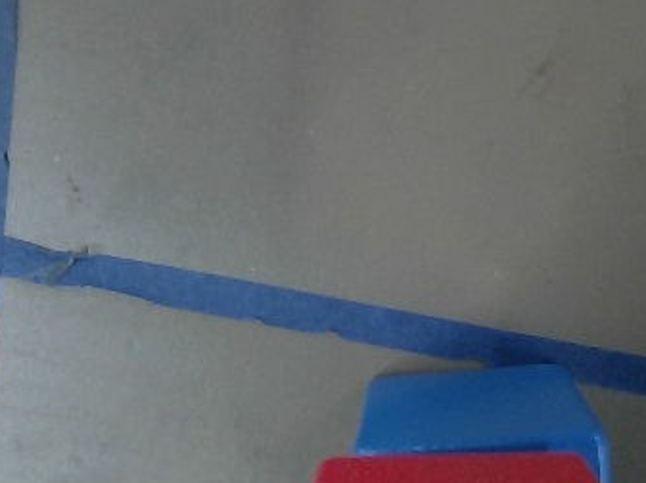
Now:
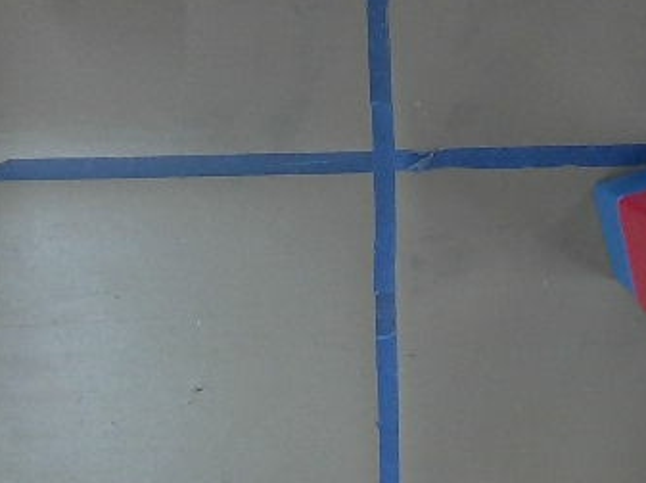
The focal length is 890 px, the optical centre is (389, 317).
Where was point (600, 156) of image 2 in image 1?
[391, 329]
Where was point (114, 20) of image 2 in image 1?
out of view
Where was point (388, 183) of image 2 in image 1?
out of view
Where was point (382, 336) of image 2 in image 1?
out of view
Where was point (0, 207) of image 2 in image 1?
out of view
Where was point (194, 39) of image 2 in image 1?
out of view
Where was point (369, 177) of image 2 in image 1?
out of view
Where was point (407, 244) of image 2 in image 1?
[7, 412]
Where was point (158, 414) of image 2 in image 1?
out of view
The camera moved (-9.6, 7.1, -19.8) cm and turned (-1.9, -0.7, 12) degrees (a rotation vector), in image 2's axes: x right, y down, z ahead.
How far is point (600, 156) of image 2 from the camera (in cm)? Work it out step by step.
In image 1: (391, 329)
Lens distortion: small
With the camera's turn undone = (391, 329) rotated by (1.9, 0.7, -12) degrees = (401, 298)
Shift in x = 401 - 600 = -199 px
Pixels from centre = 401 - 389 = 12 px
Depth = (focal length · move right - pixels from centre · move ahead) / shift = (890 · (-9.6) - 12 · (-19.8)) / (-199) = (-8544 - (-237.6)) / (-199) = -8306.4 / (-199) = 41.7 cm
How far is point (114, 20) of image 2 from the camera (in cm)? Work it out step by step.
In image 1: out of view, so can't triangulate
Depth ≈ 39.9 cm
